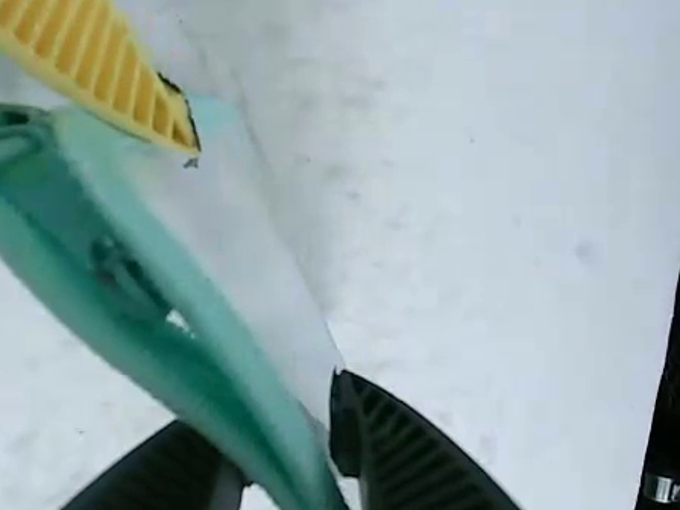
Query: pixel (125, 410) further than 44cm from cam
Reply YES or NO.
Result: NO.
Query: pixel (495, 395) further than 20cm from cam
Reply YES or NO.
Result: YES.
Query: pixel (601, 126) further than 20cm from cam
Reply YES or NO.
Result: YES.
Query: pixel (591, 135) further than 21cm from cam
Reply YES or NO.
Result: YES.
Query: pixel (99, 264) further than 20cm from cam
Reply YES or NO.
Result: NO.
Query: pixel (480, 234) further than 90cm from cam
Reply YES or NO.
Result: NO.
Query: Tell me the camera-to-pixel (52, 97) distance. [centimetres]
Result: ~25.9cm.
